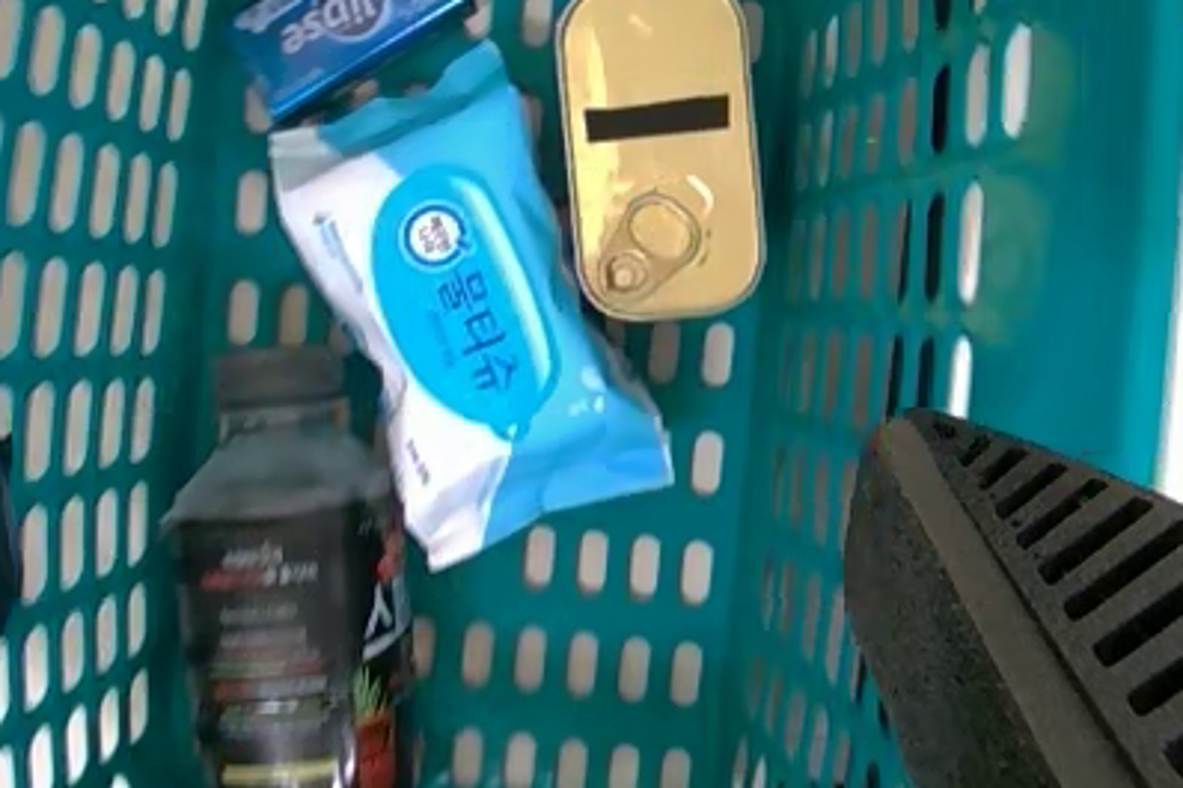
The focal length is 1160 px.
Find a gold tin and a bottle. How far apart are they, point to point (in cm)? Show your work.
Gold tin: at (661, 147), depth ≈ 34.4 cm
Bottle: at (295, 673), depth ≈ 33.2 cm
Difference across the image ≈ 18.6 cm
Depth difference = 34.4 - 33.2 = 1.2 cm
Straight-line distance = √(difference across the image² + depth difference²) = √(18.6² + 1.2²) = 18.6 cm
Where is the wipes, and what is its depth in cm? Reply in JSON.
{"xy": [468, 310], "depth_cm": 33.7}
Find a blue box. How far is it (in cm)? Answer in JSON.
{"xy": [355, 10], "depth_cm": 37.1}
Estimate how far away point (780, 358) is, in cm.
36.7
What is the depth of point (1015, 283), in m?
0.227
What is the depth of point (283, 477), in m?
0.339
